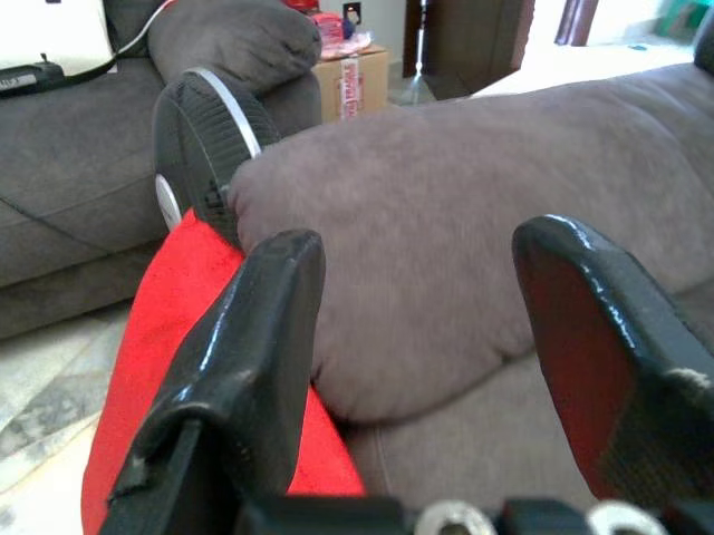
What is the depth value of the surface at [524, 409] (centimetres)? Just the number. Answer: 33.7
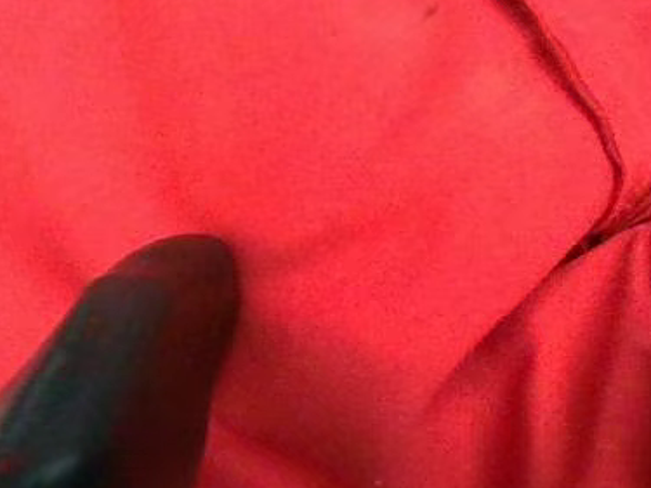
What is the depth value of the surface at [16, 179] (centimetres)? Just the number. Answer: 11.8
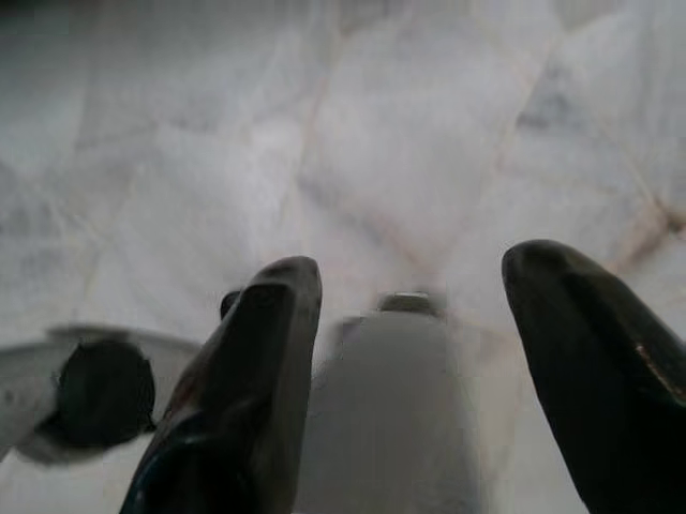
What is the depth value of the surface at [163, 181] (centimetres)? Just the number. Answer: 69.3
